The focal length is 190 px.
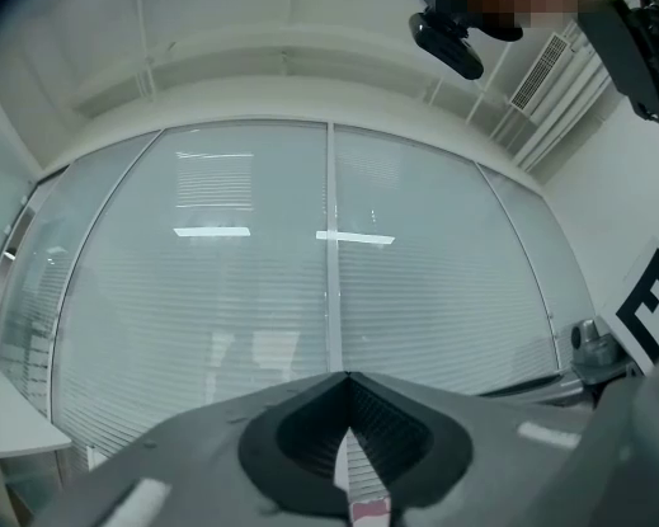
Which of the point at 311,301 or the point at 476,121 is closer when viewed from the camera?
the point at 311,301

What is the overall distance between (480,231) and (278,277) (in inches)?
34.93

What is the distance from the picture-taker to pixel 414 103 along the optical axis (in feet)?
4.831

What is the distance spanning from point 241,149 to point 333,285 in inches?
29.84

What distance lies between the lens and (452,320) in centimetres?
52.3

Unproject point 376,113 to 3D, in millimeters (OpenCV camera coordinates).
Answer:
(316, -1076, 1158)

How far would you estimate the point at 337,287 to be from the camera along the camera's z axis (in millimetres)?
530

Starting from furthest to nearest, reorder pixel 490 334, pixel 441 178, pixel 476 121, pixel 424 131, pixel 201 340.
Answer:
1. pixel 476 121
2. pixel 424 131
3. pixel 441 178
4. pixel 490 334
5. pixel 201 340

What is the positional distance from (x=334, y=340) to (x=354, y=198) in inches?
20.20

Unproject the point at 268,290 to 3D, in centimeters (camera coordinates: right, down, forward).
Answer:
(-16.4, 7.1, 50.2)

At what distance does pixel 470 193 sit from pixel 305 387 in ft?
3.942

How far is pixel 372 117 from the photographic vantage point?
110.7 cm

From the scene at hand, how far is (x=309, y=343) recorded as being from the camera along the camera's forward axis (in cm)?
45.2

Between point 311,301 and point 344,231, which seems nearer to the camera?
point 311,301

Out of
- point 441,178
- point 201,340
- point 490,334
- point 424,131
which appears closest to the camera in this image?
point 201,340

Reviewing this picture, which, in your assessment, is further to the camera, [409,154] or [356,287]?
[409,154]

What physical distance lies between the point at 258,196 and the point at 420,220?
0.619m

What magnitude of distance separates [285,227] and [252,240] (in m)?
0.110

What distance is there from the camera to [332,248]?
587 mm

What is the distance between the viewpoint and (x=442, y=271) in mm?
605

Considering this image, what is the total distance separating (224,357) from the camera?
16.03 inches

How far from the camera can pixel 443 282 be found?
1.916ft

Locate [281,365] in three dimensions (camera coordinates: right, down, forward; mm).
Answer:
(-118, 242, 419)
